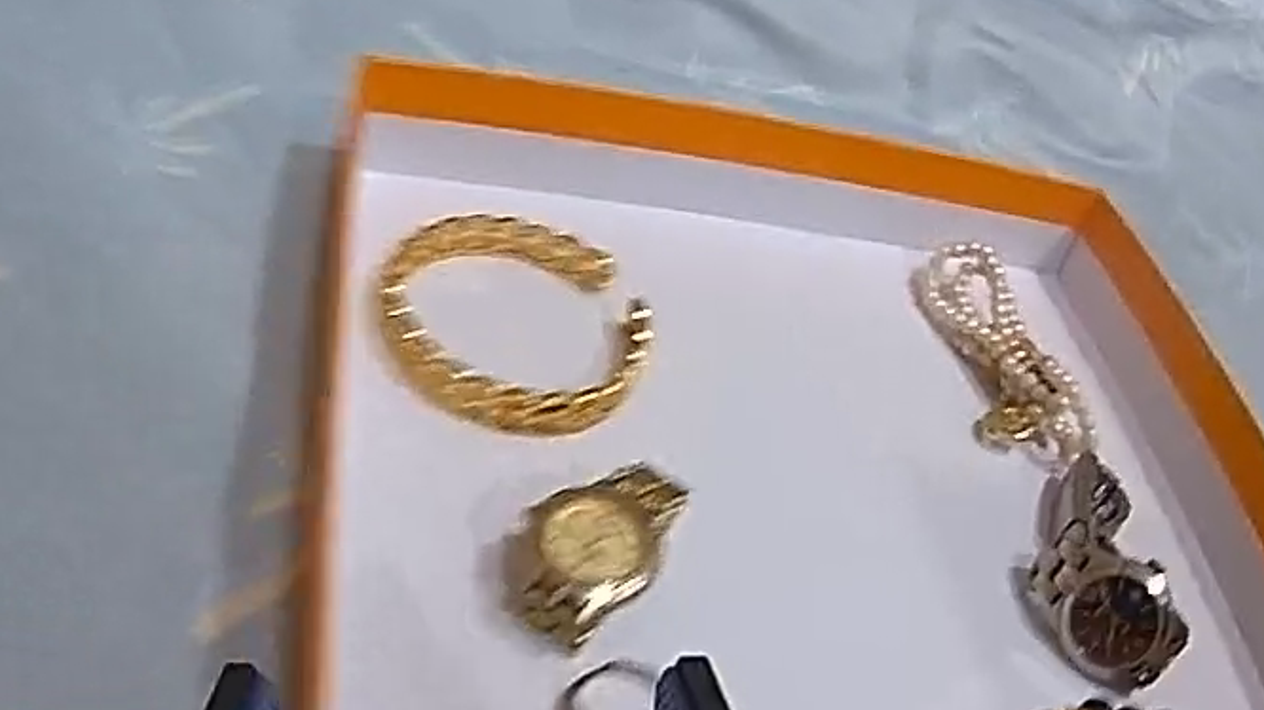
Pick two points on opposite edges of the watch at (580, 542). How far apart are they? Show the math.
Real size ≈ 2.4 cm
Edges: (525, 511), (651, 582)
Size in the image = √((651 − 525)² + (582 − 511)²) = 145 px
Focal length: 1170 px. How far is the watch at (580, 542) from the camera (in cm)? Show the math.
Depth = focal length × real size / size in the image = 1170 × 2.4 / 145 = 19.4 cm
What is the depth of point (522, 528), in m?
0.21
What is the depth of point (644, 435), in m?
0.23
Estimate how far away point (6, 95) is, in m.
0.26
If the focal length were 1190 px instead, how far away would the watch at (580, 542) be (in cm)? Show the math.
Depth = focal length × real size / size in the image = 1190 × 2.4 / 145 = 19.7 cm
